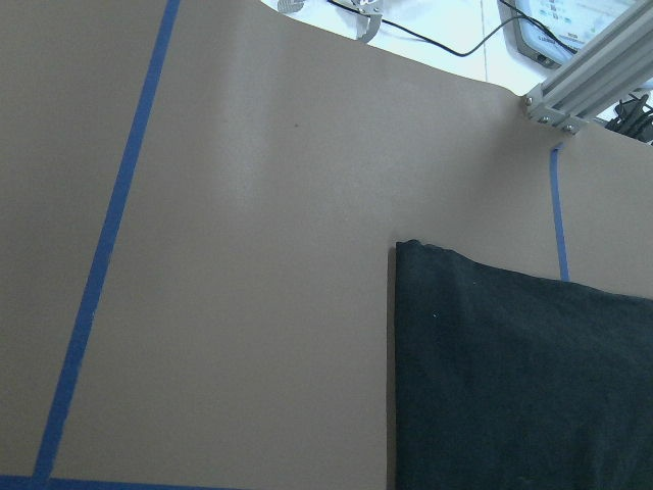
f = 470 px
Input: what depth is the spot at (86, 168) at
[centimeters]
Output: 33.4 centimeters
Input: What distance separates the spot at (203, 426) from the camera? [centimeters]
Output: 30.6 centimeters
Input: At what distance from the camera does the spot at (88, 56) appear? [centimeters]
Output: 36.2 centimeters
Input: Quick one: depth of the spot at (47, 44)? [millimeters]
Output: 354 millimeters
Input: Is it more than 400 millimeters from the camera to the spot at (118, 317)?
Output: no
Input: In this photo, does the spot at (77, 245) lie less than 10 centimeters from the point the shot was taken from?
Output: no
